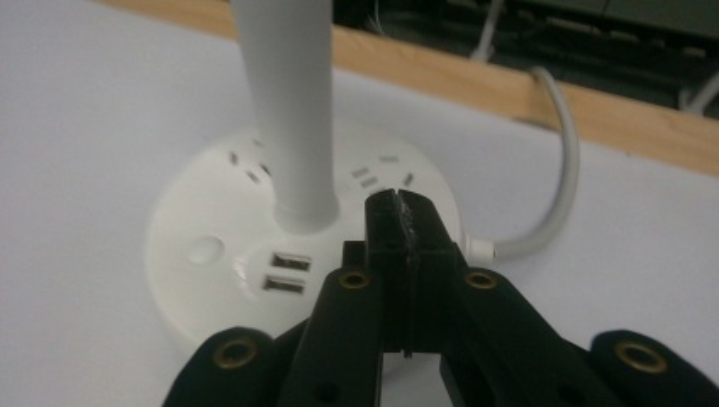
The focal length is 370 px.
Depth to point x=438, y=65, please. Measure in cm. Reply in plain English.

From the viewpoint of this photo, point x=438, y=65 is 31.0 cm away.

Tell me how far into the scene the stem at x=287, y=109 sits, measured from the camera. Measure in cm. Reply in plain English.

Looking through the camera, the stem at x=287, y=109 is about 9.4 cm away.

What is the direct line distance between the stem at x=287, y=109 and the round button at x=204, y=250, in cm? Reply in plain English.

The segment joining the stem at x=287, y=109 and the round button at x=204, y=250 has a length of 6.2 cm.

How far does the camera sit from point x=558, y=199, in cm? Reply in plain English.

Point x=558, y=199 sits 18.1 cm from the camera.

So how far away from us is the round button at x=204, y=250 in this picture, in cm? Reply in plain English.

The camera sees the round button at x=204, y=250 at a depth of 12.6 cm.

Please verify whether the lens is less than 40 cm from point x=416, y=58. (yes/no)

Yes

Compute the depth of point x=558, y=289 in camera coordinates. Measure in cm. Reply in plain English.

The distance from the camera to point x=558, y=289 is 15.3 cm.

